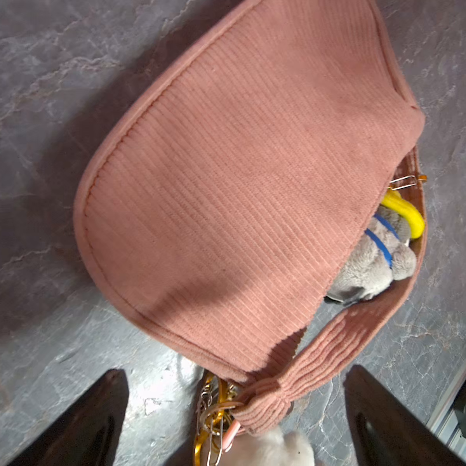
Hooking the grey plush toy and towing it leftward across the picture would take it which way, toward the centre or away from the centre? toward the centre
Which side of the grey plush toy do I nudge, right or left, so it ends up closer to the middle of the image? right
